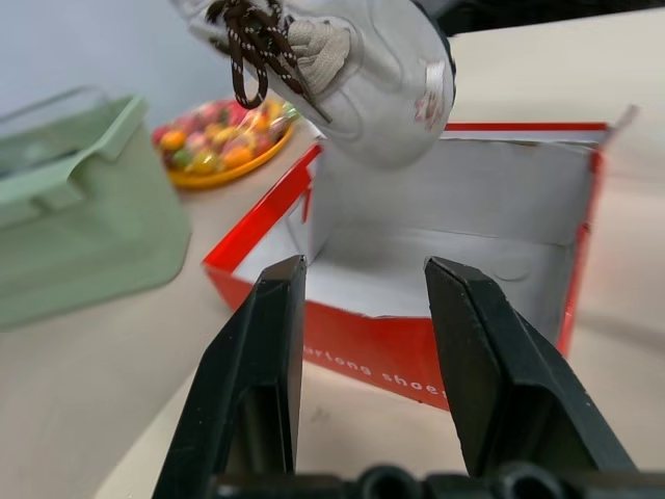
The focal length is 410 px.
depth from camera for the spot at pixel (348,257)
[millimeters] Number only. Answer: 318
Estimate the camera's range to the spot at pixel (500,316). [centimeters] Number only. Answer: 7.1
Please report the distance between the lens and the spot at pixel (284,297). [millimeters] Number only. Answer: 76
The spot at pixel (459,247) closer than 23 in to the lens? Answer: Yes
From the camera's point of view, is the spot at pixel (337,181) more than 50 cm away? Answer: No
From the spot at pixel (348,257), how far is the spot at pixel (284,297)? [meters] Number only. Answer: 0.243
